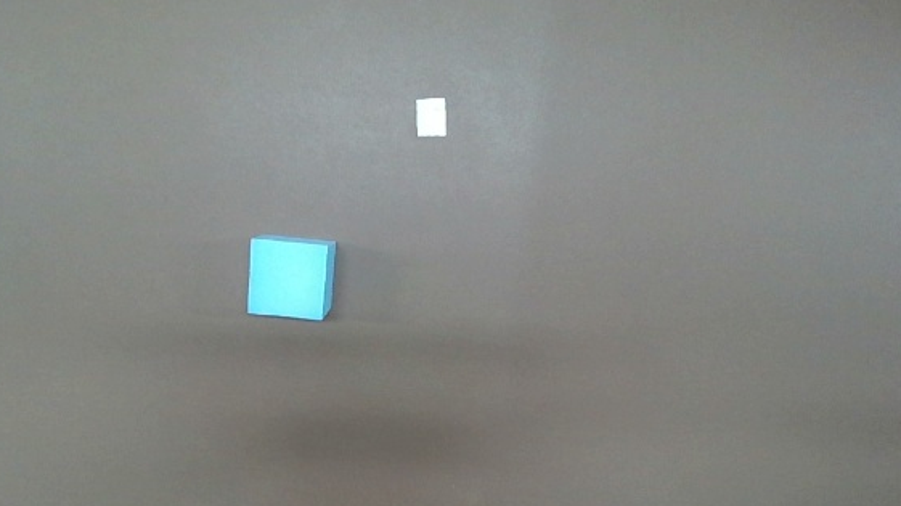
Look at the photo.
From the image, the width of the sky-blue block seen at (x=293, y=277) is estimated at 6.4 centimetres.
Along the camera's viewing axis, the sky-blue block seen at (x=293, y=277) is 48.2 centimetres out.
